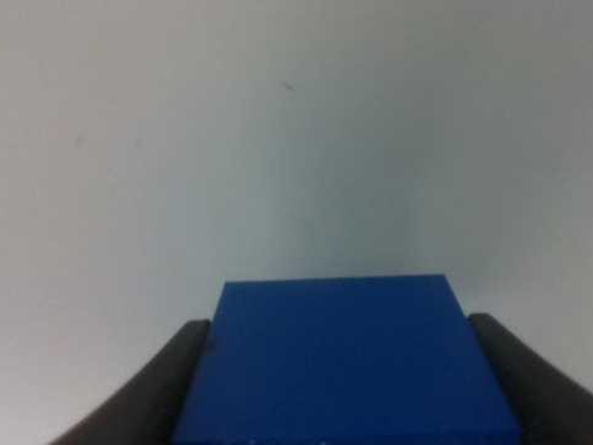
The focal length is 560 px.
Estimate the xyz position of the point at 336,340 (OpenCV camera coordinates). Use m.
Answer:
(0.008, 0.023, 0.108)

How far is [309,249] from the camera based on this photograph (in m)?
0.16

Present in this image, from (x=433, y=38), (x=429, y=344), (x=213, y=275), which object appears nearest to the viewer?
(x=429, y=344)

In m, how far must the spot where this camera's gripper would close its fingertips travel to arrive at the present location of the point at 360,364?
0.02

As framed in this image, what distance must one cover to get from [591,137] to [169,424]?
13.3cm

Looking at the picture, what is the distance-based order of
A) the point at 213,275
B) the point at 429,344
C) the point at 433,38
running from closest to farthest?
the point at 429,344 < the point at 433,38 < the point at 213,275

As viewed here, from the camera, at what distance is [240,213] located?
15.8 centimetres

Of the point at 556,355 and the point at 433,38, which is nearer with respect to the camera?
the point at 433,38

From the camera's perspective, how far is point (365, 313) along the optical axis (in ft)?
0.39

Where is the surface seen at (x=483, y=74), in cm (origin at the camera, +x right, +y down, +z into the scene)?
(5.0, -4.0, 14.7)

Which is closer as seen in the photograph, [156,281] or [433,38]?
[433,38]

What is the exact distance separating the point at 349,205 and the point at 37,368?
0.11 metres

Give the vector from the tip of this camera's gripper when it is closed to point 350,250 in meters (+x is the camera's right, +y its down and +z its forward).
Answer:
(0.004, -0.021, 0.043)

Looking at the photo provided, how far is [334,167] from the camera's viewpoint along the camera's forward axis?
0.15 meters

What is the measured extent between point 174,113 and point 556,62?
102 millimetres

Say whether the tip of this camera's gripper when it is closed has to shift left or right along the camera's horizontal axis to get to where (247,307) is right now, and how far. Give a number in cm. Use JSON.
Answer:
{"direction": "left", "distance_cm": 2.2}

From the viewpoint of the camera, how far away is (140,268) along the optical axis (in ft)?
0.54

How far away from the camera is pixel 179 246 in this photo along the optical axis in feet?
0.53

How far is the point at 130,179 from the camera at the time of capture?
155 mm

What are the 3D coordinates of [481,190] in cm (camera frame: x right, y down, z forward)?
(5.3, -0.9, 15.7)

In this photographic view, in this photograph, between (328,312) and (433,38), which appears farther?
(433,38)

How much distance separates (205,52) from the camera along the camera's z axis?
14.4 cm

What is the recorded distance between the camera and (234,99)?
0.15 metres

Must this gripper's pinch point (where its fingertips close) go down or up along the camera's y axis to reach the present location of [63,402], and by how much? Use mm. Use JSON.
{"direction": "down", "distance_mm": 27}

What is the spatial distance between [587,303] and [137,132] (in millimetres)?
141

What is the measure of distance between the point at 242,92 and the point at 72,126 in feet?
0.15
